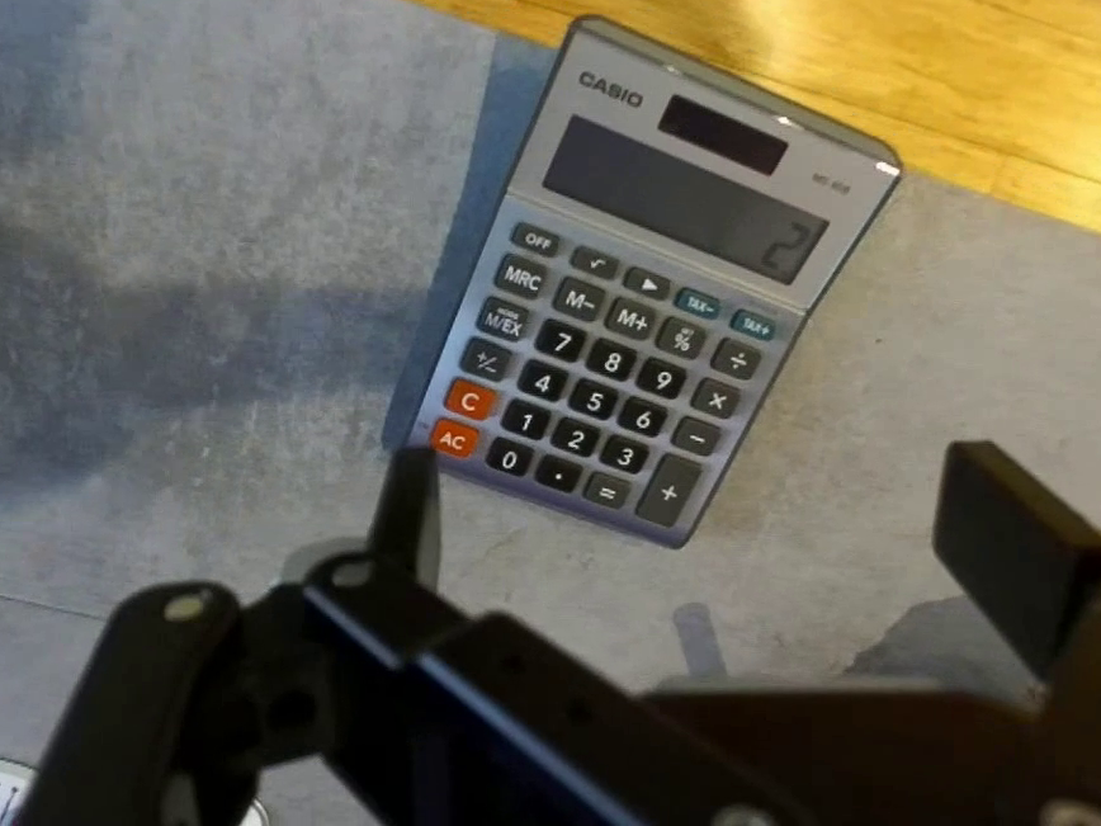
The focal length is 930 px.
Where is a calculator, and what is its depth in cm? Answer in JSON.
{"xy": [695, 196], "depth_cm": 27.2}
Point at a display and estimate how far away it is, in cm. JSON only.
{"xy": [623, 177], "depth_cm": 26.9}
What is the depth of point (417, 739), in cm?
9.7
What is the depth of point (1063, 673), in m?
0.089
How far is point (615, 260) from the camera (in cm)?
27.8
